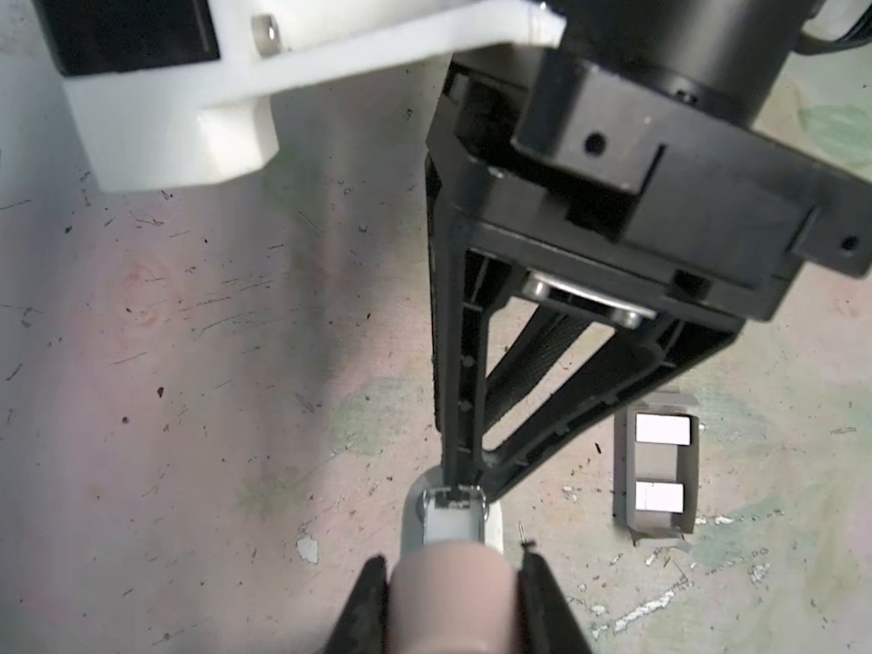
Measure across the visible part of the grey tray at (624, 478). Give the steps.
Physical span ≈ 4.0 cm
Edges: (613, 467), (700, 467)
Span in pixels = 700 - 613 = 87 px
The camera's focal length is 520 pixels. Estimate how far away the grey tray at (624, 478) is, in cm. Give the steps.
Depth = focal length × physical span / span in pixels = 520 × 4.0 / 87 = 23.9 cm
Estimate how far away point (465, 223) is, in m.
0.10
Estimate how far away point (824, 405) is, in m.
0.26
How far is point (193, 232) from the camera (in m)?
0.27
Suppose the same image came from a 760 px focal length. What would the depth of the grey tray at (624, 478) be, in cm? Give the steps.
Depth = focal length × physical span / span in pixels = 760 × 4.0 / 87 = 34.9 cm
